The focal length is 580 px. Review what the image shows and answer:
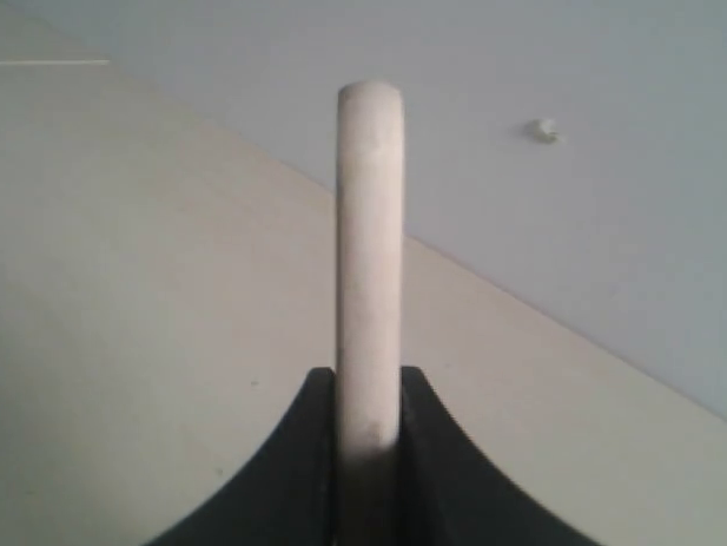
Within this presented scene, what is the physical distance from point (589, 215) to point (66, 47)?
1.926 feet

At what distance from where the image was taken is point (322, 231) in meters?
0.445

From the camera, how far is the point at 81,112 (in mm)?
518

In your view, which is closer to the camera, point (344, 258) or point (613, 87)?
point (344, 258)

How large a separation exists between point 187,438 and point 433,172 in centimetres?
28.2

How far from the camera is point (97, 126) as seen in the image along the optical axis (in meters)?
0.503

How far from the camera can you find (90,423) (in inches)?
10.06

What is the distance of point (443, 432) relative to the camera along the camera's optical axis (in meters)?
0.092

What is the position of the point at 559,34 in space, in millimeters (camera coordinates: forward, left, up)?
(367, -125, 152)

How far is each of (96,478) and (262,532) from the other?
0.201 m

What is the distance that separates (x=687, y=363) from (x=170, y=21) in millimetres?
557

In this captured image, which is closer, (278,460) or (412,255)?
(278,460)

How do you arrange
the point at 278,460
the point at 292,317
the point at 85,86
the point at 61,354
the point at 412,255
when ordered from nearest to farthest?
the point at 278,460 → the point at 61,354 → the point at 292,317 → the point at 412,255 → the point at 85,86

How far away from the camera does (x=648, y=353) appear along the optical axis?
1.309 feet

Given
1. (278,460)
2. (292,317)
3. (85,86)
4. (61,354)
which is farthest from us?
(85,86)

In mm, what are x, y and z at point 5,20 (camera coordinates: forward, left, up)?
(672, 419, 295)

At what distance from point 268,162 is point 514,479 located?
13.86 inches

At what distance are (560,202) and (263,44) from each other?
30.5cm

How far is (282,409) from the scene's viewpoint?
0.944 feet

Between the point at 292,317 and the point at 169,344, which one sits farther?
the point at 292,317

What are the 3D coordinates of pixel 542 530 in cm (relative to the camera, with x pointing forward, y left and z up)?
(6.8, -2.0, -2.9)

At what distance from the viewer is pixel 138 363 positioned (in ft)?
0.954

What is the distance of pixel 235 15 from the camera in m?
0.536
